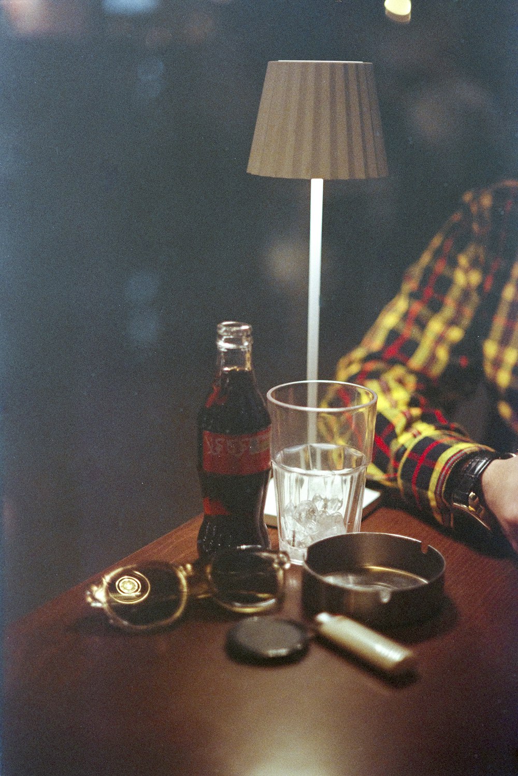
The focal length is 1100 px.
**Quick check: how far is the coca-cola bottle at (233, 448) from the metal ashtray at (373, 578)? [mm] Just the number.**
140

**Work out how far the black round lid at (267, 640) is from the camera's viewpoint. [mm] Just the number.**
737

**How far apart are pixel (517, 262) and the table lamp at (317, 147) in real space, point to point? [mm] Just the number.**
415

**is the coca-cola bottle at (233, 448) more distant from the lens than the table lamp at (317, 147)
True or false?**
False

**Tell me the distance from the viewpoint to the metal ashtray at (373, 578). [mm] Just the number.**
801

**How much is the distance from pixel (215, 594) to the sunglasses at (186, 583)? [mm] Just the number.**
26

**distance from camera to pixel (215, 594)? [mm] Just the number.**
790

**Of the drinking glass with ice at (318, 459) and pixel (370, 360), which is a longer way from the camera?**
pixel (370, 360)

